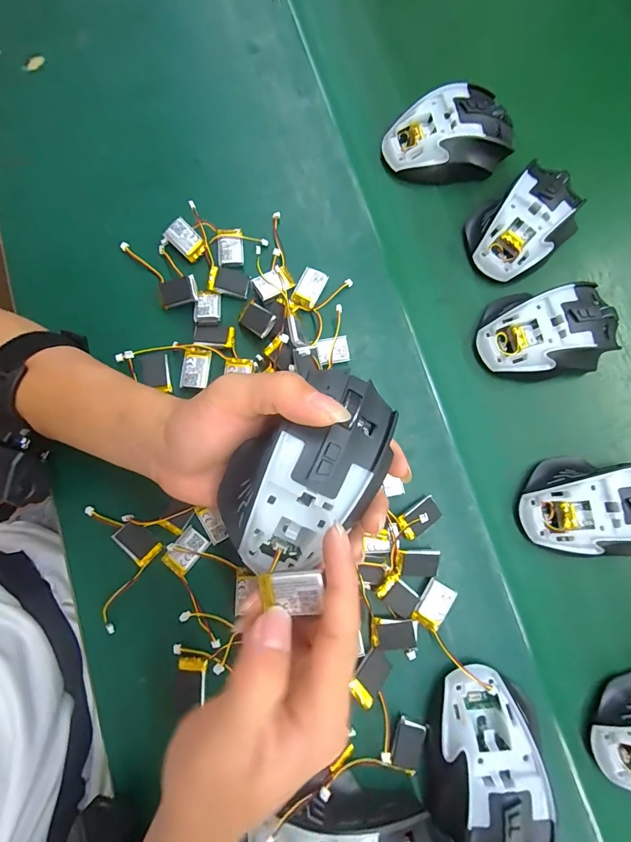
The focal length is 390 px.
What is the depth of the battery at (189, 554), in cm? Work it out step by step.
Endpoints: (200, 533), (169, 569)
True span ~ 3.3 cm
Span in the image = sqrt((200 - 169)**2 + (569 - 533)**2) = 48 px
Distance from the camera = focal length * true span / span in the image = 390 * 3.3 / 48 = 26.8 cm
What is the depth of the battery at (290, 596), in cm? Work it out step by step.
Endpoints: (259, 593), (324, 593)
True span ~ 3.0 cm
Span in the image = 324 - 259 = 65 px
Distance from the camera = focal length * true span / span in the image = 390 * 3.0 / 65 = 18.0 cm
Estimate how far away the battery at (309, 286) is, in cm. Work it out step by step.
Endpoints: (319, 270), (299, 306)
True span ~ 3.3 cm
Span in the image = sqrt((319 - 299)**2 + (306 - 270)**2) = 41 px
Distance from the camera = focal length * true span / span in the image = 390 * 3.3 / 41 = 31.4 cm
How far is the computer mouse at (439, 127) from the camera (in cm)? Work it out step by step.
Endpoints: (381, 142), (513, 141)
True span ~ 11.6 cm
Span in the image = sqrt((513 - 381)**2 + (142 - 141)**2) = 132 px
Distance from the camera = focal length * true span / span in the image = 390 * 11.6 / 132 = 34.3 cm
